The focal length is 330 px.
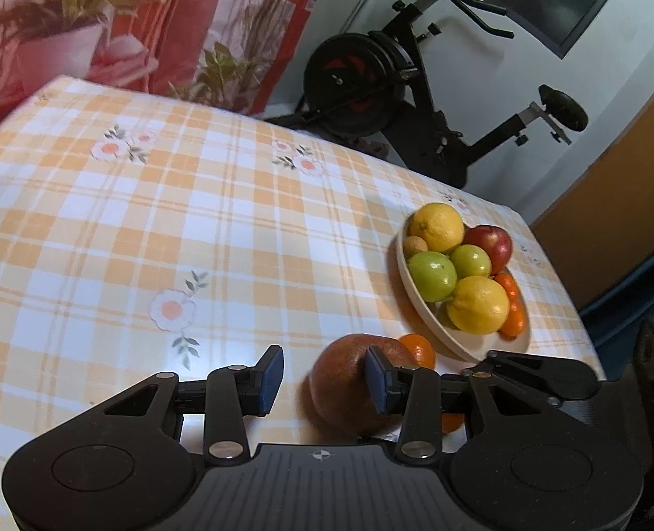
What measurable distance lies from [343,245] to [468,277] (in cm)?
11.8

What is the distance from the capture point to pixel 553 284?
0.500 metres

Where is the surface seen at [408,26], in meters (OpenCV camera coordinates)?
(0.310, -0.906, 0.969)

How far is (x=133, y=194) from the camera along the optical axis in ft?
0.737

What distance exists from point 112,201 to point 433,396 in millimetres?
250

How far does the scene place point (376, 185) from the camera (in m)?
0.395

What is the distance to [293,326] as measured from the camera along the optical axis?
0.223 meters

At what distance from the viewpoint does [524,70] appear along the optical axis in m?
1.011

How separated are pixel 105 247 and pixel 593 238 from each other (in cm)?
105.1

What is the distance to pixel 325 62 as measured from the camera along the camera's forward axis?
1.207 m

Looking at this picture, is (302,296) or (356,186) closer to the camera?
(302,296)

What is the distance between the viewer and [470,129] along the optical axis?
127.6cm

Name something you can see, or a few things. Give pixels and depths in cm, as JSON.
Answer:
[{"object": "exercise bike", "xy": [417, 94], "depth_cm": 110.3}]

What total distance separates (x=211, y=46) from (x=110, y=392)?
0.679m

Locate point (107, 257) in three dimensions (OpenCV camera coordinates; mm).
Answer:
(-148, -7, 185)

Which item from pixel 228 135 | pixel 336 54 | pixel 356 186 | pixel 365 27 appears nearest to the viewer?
pixel 228 135

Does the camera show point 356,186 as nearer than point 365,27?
Yes

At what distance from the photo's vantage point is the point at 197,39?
49.5 cm
